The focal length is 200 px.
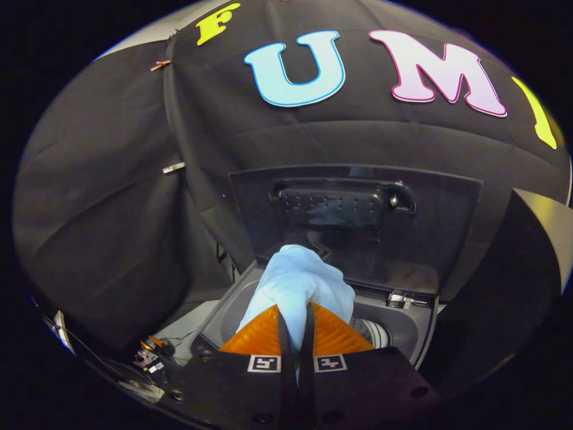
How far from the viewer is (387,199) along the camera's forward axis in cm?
19.7

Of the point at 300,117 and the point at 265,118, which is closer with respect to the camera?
the point at 300,117

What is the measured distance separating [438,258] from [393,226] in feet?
0.29

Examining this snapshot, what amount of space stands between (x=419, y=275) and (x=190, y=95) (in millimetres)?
998

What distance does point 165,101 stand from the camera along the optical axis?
633 mm

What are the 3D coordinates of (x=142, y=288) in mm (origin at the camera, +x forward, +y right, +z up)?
(792, -813, -452)

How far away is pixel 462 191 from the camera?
0.14 meters

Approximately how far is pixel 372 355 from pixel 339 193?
18.1 cm

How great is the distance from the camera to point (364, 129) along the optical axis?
0.43 m

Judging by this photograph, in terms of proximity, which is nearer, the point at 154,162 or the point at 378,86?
the point at 378,86

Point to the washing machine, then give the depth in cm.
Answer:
(222, 322), 27.9 cm

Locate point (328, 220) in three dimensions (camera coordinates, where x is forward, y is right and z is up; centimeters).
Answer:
(24.6, 5.4, -0.8)

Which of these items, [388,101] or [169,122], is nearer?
[388,101]

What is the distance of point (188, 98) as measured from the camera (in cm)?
61.5

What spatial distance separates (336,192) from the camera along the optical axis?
0.21m

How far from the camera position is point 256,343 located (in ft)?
0.27

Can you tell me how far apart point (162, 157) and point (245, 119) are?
0.46 m

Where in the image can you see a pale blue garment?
(299, 283)

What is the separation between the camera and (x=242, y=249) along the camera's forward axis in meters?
0.96
